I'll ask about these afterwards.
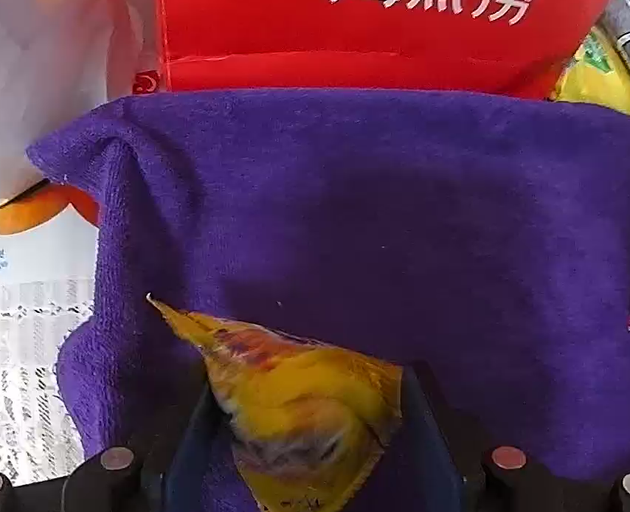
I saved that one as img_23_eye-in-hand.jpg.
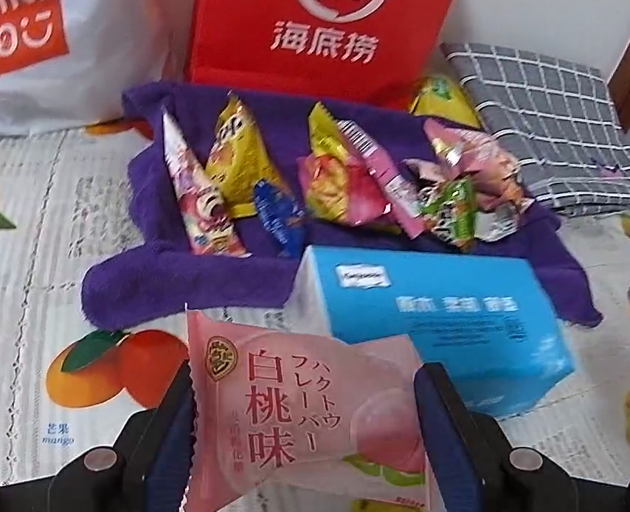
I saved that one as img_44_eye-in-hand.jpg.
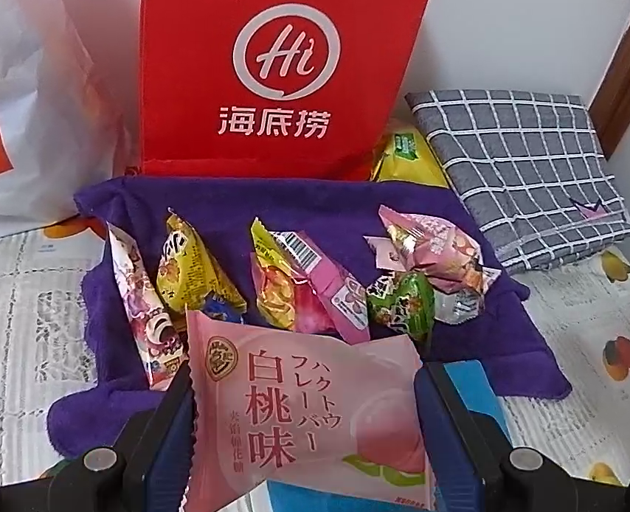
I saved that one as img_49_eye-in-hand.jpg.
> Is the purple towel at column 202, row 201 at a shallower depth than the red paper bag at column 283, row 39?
no
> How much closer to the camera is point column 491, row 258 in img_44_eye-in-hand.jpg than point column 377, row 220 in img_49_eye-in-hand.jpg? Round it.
0.17 m
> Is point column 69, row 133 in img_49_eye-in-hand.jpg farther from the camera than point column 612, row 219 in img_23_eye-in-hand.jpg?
yes
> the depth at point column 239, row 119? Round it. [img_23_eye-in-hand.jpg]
about 0.18 m
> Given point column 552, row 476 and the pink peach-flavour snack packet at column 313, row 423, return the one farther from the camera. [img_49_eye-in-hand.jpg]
the pink peach-flavour snack packet at column 313, row 423
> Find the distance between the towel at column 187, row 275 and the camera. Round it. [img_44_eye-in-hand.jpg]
about 0.24 m
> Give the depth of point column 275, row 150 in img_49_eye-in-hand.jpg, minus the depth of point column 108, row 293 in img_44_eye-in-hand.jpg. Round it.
0.17 m
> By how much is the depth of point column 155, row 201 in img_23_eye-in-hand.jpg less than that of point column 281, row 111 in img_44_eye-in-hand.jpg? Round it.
0.23 m
